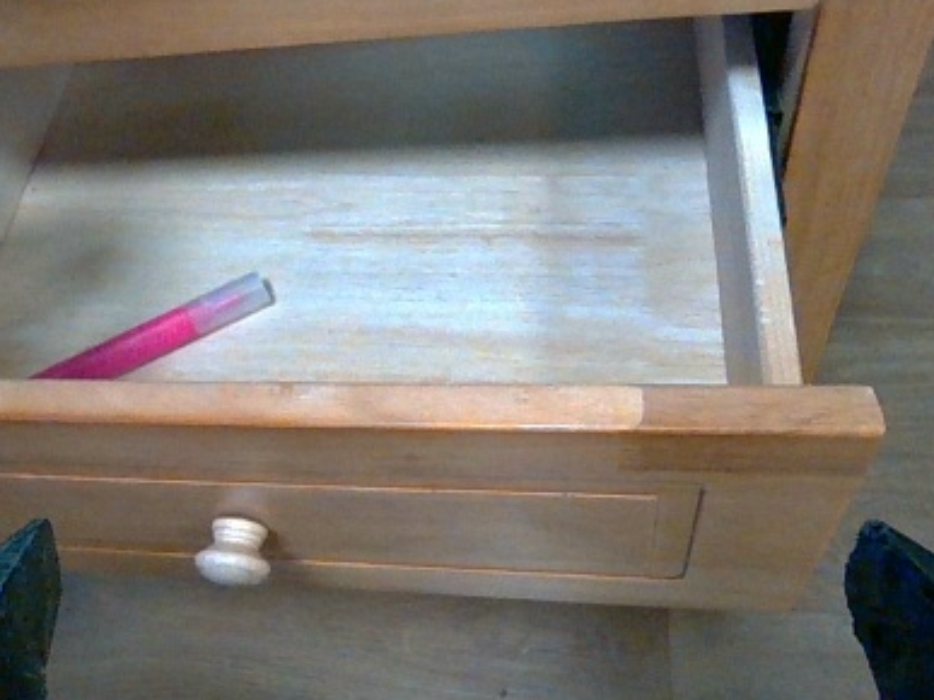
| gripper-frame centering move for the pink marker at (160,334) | 9.2 cm to the left and 13.7 cm down |
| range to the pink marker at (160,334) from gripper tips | 32.3 cm |
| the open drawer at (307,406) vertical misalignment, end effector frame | 7.7 cm down |
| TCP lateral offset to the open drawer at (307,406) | 2.1 cm to the left |
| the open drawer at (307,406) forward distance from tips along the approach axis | 13.7 cm |
